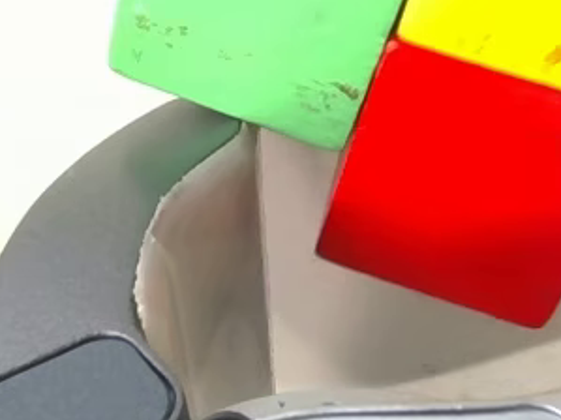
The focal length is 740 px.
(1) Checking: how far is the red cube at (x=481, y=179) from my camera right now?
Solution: About 10.4 centimetres.
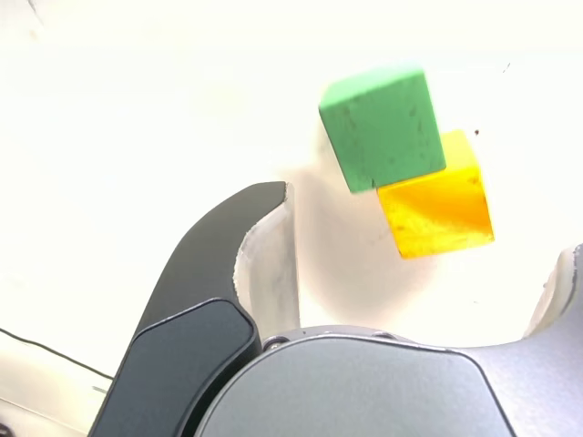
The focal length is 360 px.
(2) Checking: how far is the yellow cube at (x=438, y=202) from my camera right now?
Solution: About 14.8 centimetres.
